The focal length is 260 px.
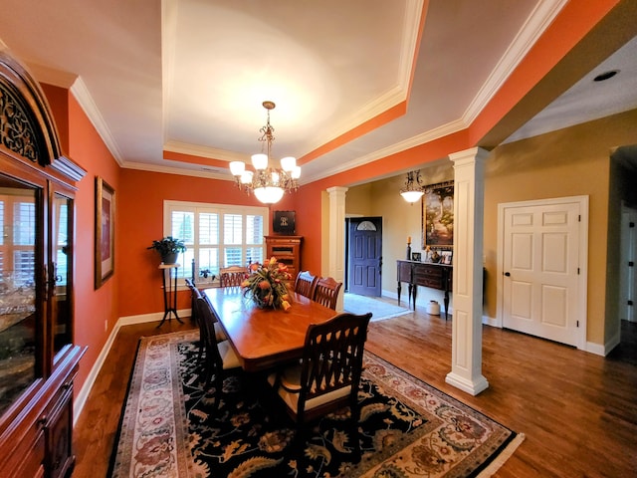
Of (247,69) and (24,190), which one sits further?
(247,69)

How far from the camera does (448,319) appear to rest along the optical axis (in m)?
4.62

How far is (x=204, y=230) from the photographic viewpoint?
15.8 ft

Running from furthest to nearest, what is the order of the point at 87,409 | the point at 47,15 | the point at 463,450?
the point at 87,409 > the point at 463,450 > the point at 47,15

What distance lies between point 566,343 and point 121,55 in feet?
18.7

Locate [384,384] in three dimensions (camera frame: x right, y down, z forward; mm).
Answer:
(651, 1435, 2525)

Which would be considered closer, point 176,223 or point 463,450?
point 463,450

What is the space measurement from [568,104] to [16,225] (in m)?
4.68

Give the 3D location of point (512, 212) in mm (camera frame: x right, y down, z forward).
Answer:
(3079, -419, 4082)

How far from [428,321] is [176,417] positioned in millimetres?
3971

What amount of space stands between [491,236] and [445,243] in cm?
89

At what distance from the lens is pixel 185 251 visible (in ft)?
14.9

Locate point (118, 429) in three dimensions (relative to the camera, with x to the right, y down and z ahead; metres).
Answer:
(-1.49, 1.42, 1.92)

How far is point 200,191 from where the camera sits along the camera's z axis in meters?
4.78

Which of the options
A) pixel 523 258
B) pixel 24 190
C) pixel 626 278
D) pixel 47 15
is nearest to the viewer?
pixel 24 190

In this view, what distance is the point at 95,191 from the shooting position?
2689 millimetres

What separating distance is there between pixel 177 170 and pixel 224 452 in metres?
4.27

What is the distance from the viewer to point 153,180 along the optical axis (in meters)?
4.38

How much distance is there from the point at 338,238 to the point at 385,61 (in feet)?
9.32

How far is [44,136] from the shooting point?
110 centimetres

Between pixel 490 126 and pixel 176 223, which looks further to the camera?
pixel 176 223

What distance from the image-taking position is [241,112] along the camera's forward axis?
116 inches

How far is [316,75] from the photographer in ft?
7.41
